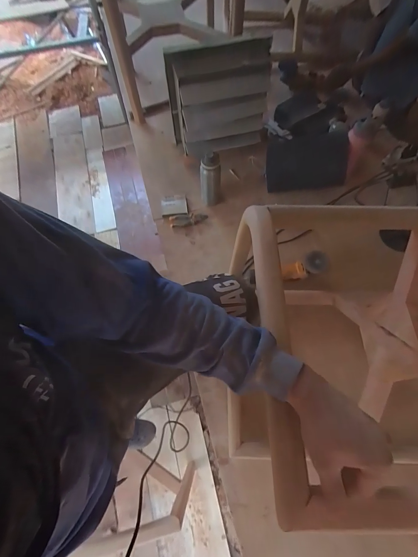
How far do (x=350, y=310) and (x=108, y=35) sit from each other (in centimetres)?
249.5

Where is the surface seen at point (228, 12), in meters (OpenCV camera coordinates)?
(0.092, -1.231, 1.271)

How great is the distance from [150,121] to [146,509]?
6.723ft

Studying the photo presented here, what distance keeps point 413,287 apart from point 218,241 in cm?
65.1

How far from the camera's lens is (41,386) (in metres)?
0.27

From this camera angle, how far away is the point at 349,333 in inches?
33.17

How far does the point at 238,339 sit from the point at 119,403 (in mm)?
261

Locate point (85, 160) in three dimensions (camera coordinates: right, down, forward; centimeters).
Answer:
(-113.9, -108.5, 252.5)

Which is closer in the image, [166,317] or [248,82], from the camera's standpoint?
[166,317]

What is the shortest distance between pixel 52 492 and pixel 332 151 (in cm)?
132.7

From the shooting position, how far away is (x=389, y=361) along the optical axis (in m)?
0.68

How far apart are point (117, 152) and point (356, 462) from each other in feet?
8.95

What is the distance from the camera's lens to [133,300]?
33.3 cm

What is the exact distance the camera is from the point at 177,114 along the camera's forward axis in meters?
1.10

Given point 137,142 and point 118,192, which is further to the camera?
point 118,192

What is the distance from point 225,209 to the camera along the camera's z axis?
1159 mm

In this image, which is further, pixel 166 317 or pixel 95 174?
pixel 95 174

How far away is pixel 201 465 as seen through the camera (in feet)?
4.90

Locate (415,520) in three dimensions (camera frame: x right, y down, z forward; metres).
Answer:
(0.232, 0.272, 0.309)

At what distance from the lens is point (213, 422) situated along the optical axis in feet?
2.83

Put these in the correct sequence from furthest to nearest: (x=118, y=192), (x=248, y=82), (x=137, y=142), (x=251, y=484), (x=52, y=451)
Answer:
(x=118, y=192)
(x=137, y=142)
(x=248, y=82)
(x=251, y=484)
(x=52, y=451)

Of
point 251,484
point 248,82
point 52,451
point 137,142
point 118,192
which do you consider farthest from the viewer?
point 118,192

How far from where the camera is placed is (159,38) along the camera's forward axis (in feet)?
4.13
